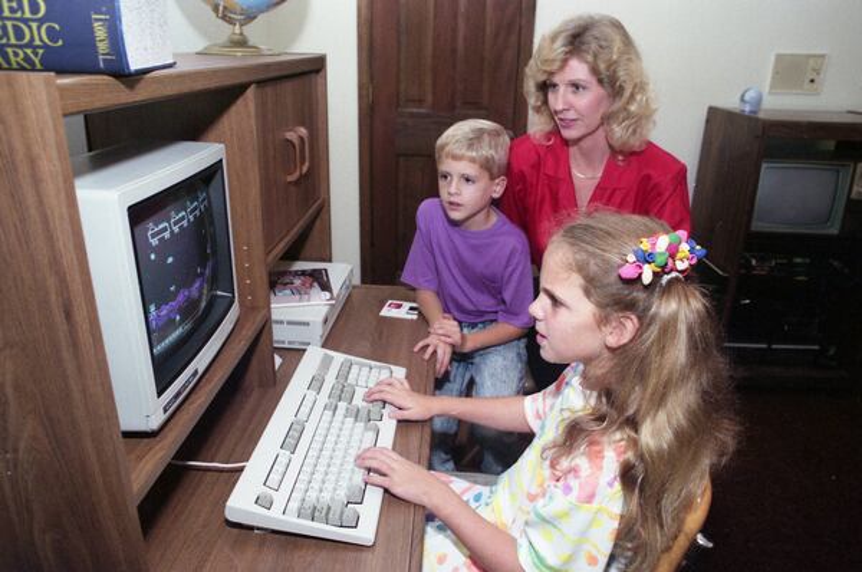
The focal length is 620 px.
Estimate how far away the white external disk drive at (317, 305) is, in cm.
142.7
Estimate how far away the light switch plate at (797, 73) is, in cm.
257.2
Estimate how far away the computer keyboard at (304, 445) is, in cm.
96.0
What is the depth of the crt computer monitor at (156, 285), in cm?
81.8
